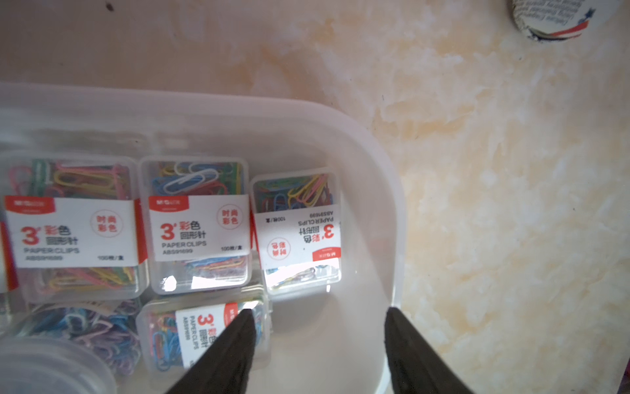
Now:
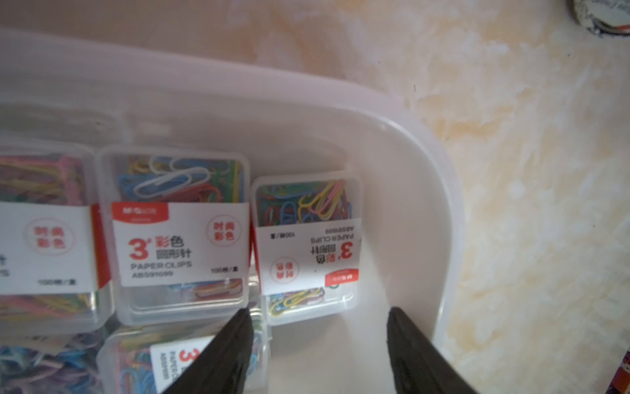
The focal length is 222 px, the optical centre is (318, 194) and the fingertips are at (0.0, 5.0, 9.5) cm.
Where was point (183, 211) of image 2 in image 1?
[199, 202]
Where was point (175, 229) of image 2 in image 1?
[194, 216]
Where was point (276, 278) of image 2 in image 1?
[272, 255]
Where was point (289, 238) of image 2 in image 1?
[280, 222]
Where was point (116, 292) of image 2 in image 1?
[150, 268]
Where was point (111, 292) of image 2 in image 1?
[146, 269]
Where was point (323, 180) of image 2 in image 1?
[307, 175]
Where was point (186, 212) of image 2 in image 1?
[201, 203]
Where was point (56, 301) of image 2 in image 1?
[108, 275]
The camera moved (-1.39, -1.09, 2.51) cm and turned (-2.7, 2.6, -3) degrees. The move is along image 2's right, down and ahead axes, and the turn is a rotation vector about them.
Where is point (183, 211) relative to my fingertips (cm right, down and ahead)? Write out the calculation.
Match in image 1: (199, 202)
Lens distortion: small
Without the rotation = (199, 202) rotated by (2.7, -2.6, 3) degrees = (186, 185)
Parallax in y = 185 - 211 = -26 px
Pixels from centre = 185 - 194 = -9 px
Depth = (focal length × move down - pixels from centre × move ahead) / parallax = (222 × (-1.09) - (-9) × 2.51) / (-26) = (-241.98 - (-22.59)) / (-26) = -219.39 / (-26) = 8.4 cm
Right of the camera = (x - centre x) × depth / focal length = (183 - 318) × 8.4 / 222 = -5.1 cm
Down from the camera = (y - centre y) × depth / focal length = (211 - 194) × 8.4 / 222 = 0.6 cm
Offset = (right, down, depth) - fingertips = (-5.1, 0.6, 8.4) - (0.0, 5.0, 9.5) = (-5.1, -4.4, -1.1) cm
Between the fingers? no
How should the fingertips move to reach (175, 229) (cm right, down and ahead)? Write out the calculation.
Match in image 1: (194, 216)
Lens distortion: small
Without the rotation = (194, 216) rotated by (2.7, -2.6, 3) degrees = (180, 199)
Parallax in y = 199 - 229 = -30 px
Pixels from centre = 199 - 194 = 5 px
Depth = (focal length × move down - pixels from centre × move ahead) / parallax = (222 × (-1.09) - 5 × 2.51) / (-30) = (-241.98 - 12.55) / (-30) = -254.53 / (-30) = 8.5 cm
Right of the camera = (x - centre x) × depth / focal length = (175 - 318) × 8.5 / 222 = -5.5 cm
Down from the camera = (y - centre y) × depth / focal length = (229 - 194) × 8.5 / 222 = 1.3 cm
Offset = (right, down, depth) - fingertips = (-5.5, 1.3, 8.5) - (0.0, 5.0, 9.5) = (-5.5, -3.7, -1.0) cm
Between the fingers? no
